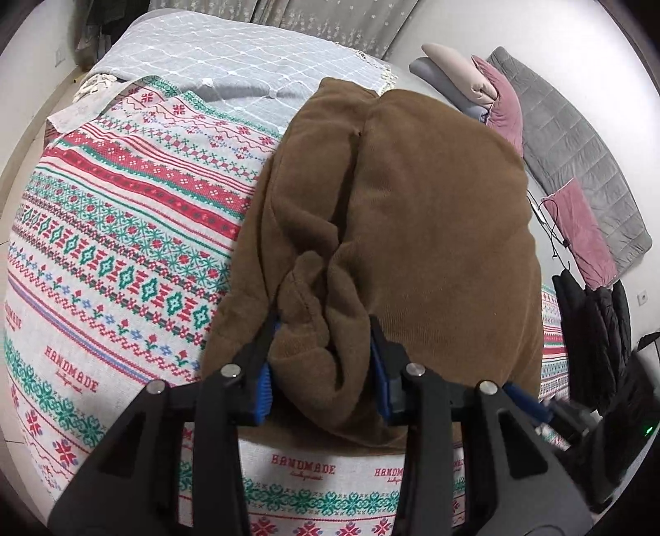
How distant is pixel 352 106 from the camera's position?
175mm

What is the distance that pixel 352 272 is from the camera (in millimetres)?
118

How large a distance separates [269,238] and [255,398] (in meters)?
0.090

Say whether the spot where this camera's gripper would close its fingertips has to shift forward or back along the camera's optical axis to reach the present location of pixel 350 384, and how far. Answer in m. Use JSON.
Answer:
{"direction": "back", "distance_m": 0.040}

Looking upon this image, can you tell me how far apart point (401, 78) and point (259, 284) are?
1080 mm

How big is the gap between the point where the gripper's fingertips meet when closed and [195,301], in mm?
71

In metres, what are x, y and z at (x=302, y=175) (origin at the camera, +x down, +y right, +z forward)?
(-0.053, -0.011, 0.150)

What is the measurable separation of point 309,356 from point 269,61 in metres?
0.522

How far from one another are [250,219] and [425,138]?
124 millimetres

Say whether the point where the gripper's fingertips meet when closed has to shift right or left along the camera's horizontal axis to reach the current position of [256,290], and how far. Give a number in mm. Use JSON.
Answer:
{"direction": "left", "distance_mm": 33}

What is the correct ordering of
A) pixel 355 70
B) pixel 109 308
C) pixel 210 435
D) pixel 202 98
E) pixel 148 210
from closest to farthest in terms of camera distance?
pixel 210 435, pixel 109 308, pixel 148 210, pixel 202 98, pixel 355 70

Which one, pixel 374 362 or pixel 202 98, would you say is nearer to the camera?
pixel 374 362

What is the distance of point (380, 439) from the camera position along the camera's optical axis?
0.302ft

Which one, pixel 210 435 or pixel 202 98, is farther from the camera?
pixel 202 98

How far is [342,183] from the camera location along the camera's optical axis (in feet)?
0.497

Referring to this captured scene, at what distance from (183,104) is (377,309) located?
0.901 feet

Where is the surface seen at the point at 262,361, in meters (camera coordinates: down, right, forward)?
(0.036, -0.020, 0.084)

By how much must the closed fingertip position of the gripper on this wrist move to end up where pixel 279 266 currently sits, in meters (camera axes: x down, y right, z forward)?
(-0.032, -0.021, 0.005)

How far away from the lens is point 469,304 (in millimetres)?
113

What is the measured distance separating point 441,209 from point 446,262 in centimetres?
3.0

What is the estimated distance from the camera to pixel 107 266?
110mm

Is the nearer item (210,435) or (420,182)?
(210,435)

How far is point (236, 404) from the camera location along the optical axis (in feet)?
0.213

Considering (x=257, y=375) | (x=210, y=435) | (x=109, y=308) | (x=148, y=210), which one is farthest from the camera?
(x=148, y=210)

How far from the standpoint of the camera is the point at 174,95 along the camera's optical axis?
20.5 cm

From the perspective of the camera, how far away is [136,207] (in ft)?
0.448

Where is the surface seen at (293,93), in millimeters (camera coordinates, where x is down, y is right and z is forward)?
(-247, -39, 313)
